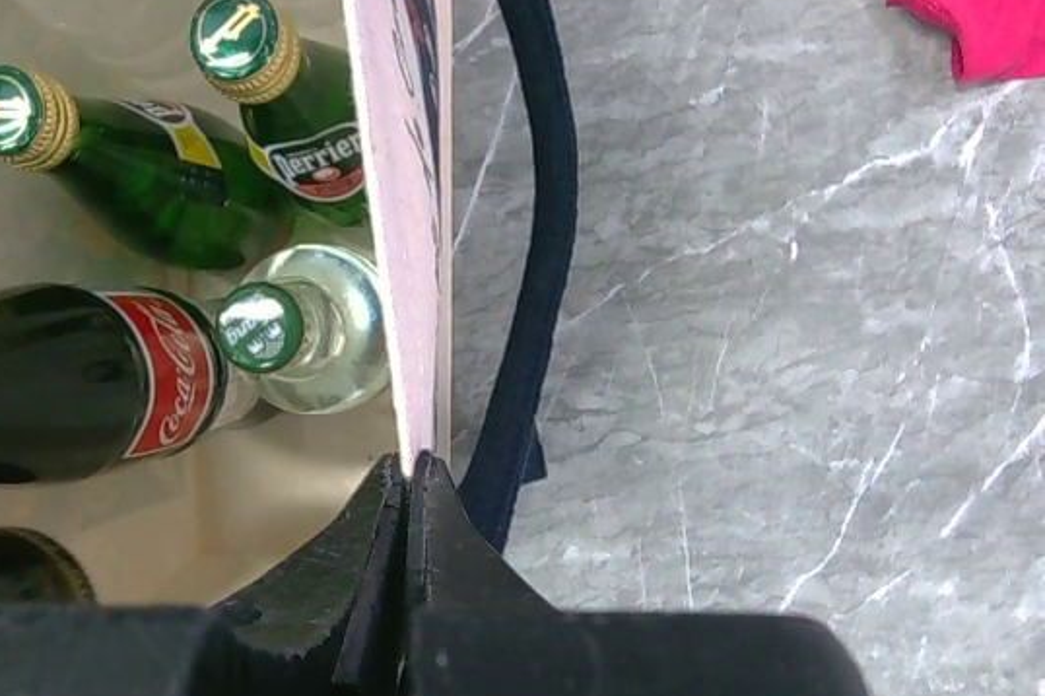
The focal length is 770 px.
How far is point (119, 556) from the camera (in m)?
0.326
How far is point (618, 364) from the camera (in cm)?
38.1
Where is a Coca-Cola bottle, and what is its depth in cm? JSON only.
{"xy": [24, 383], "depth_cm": 19.4}
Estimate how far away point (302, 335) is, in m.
0.228
